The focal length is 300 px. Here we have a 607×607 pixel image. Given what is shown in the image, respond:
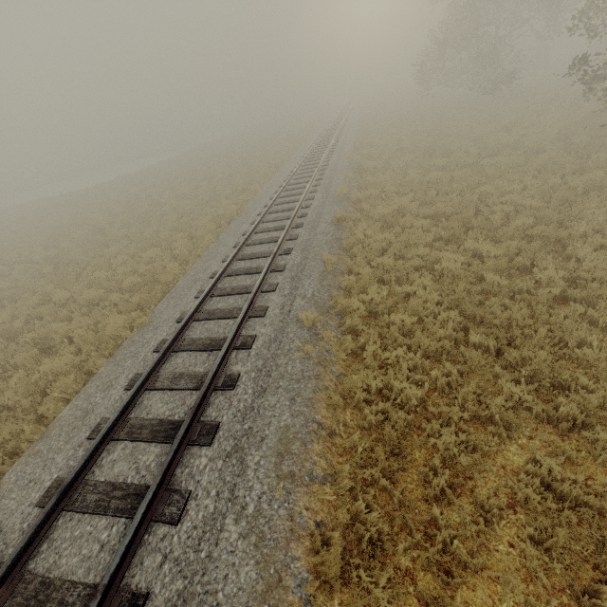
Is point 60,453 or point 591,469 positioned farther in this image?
point 60,453

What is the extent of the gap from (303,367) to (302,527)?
265 centimetres

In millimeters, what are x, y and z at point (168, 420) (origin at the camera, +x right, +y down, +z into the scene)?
(-2394, 2074, 5375)

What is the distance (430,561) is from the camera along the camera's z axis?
363 centimetres

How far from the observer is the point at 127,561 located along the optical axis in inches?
146

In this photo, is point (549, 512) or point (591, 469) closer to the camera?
point (549, 512)

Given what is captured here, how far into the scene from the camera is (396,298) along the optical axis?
26.3ft

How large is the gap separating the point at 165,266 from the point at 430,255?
33.1ft

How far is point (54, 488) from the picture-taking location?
4754 millimetres

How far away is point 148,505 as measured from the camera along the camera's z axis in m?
4.09

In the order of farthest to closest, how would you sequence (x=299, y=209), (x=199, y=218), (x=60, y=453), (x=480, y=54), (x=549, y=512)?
(x=480, y=54)
(x=199, y=218)
(x=299, y=209)
(x=60, y=453)
(x=549, y=512)

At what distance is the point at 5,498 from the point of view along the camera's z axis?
5.04m

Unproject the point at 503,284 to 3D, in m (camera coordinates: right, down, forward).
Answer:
(4.57, -0.45, 6.95)

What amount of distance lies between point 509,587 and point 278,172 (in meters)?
22.5

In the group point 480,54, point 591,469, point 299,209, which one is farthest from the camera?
point 480,54

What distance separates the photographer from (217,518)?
13.4 ft

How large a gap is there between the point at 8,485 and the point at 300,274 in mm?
7405

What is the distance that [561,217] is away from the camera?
875 cm

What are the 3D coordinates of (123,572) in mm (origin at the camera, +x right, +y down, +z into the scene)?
(-2155, 3224, 3639)

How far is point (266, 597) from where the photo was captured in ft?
11.1

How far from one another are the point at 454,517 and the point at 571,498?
145cm

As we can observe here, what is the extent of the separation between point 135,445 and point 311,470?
3.06m
